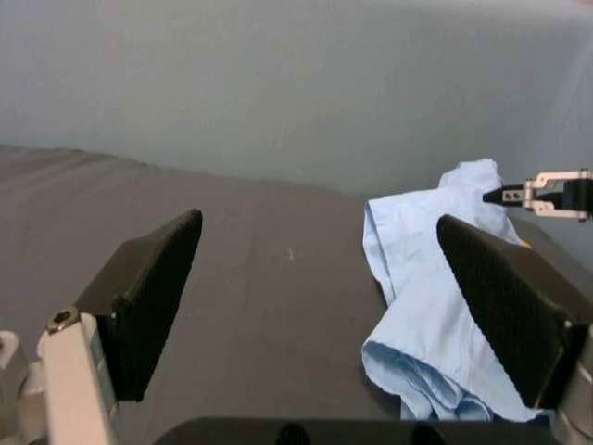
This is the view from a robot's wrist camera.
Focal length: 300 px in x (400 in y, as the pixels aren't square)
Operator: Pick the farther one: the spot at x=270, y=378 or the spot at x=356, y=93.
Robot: spot at x=356, y=93
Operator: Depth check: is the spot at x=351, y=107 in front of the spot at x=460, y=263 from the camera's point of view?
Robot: no
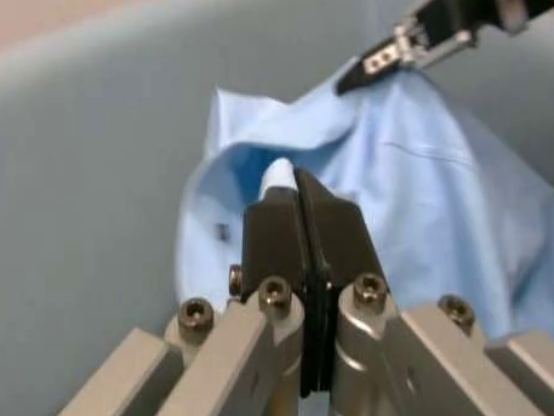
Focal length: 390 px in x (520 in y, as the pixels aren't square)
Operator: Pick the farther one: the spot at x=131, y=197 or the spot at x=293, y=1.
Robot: spot at x=293, y=1
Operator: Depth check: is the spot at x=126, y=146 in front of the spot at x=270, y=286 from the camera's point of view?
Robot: no
